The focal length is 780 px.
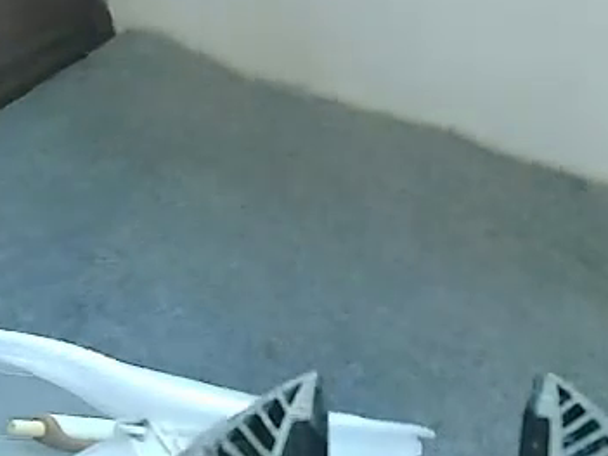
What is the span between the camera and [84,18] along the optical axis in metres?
0.732

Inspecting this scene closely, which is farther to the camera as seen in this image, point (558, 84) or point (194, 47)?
point (194, 47)

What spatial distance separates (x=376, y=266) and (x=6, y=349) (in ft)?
0.945

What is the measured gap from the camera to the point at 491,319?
0.432 m

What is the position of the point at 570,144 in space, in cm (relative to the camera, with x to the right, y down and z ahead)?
(17.3, -5.4, 49.6)

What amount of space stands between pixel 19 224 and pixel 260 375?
238 millimetres

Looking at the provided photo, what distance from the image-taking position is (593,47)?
441 mm

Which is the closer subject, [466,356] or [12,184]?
[466,356]

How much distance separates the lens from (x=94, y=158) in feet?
2.034

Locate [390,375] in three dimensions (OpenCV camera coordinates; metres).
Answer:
(0.047, 0.080, 0.417)

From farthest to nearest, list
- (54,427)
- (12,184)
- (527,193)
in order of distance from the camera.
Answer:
(12,184), (527,193), (54,427)

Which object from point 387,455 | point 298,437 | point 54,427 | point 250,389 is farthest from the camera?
point 250,389

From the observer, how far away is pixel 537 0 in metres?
0.445

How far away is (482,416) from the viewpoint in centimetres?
38.7

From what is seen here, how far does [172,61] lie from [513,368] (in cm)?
43.4

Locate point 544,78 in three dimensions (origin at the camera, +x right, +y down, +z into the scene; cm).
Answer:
(15.0, -9.3, 47.7)

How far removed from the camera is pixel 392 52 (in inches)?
21.59

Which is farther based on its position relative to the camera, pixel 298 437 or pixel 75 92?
pixel 75 92

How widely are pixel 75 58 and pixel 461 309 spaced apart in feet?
1.530

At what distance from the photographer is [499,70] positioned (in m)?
0.495

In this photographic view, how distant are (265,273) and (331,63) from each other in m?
0.191

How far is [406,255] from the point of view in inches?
18.90

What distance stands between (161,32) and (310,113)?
188mm
